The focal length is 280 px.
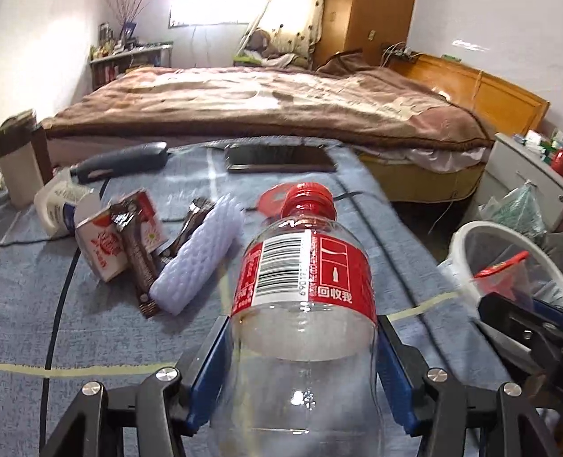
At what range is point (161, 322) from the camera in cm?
18.3

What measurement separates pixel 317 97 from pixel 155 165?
984 millimetres

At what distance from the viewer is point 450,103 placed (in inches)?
42.25

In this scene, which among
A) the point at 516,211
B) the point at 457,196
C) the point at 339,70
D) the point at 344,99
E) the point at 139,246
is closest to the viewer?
the point at 139,246

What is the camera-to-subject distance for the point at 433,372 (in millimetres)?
69

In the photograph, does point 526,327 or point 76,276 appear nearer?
point 526,327

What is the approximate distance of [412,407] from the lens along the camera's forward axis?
60 millimetres

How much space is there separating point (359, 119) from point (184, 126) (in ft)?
1.886

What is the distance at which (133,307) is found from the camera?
189mm

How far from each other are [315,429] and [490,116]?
161.9cm

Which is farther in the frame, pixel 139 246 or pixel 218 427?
pixel 139 246

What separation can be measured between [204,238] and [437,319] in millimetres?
207

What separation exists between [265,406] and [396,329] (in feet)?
0.523

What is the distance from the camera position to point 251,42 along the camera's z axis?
2161mm

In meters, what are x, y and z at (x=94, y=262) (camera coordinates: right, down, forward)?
(-0.147, 0.023, 0.177)

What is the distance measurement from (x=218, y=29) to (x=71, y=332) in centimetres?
287.5

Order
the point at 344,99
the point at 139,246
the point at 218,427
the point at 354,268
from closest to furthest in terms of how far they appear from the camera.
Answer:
1. the point at 218,427
2. the point at 354,268
3. the point at 139,246
4. the point at 344,99

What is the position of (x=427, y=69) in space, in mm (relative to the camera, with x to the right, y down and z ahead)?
(985, -1140, 1488)

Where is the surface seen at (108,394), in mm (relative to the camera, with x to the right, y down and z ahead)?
(-58, 52, 64)

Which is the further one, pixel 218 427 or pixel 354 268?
pixel 354 268

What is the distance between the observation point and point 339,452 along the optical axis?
5.8cm

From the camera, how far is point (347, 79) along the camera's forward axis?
5.536ft

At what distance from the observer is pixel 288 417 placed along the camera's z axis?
0.065 metres
